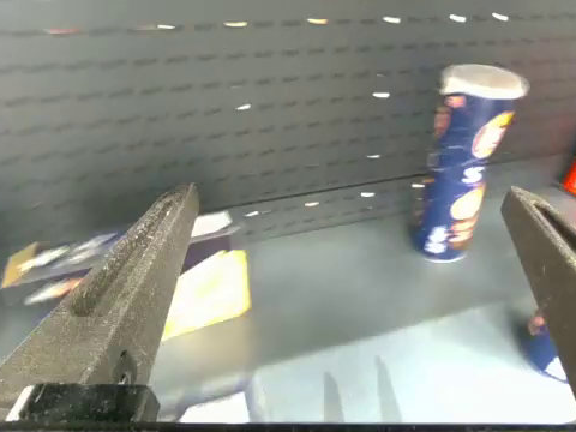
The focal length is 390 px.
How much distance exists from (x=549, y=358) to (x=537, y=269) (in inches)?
10.77

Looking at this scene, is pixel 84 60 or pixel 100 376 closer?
pixel 100 376

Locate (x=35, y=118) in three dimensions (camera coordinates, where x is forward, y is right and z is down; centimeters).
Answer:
(30.3, -17.9, -7.0)

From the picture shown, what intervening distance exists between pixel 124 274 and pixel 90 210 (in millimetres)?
301

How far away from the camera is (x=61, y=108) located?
0.303 m

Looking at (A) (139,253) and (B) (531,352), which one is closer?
(A) (139,253)

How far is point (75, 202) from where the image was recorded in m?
0.352

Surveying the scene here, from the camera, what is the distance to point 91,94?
30.1 centimetres

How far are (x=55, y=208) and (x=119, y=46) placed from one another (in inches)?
5.91

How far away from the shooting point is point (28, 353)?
7.3cm

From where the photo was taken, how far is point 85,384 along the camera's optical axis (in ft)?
0.222

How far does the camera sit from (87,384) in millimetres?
68

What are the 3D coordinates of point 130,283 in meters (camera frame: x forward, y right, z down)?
(0.088, -0.033, 0.014)

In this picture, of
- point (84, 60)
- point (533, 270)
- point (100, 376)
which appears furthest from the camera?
point (84, 60)

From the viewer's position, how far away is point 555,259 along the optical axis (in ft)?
0.304

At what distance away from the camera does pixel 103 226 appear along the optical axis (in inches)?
14.72

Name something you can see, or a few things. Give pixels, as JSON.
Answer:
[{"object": "back can", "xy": [467, 162]}]

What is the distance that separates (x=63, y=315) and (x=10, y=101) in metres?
0.276
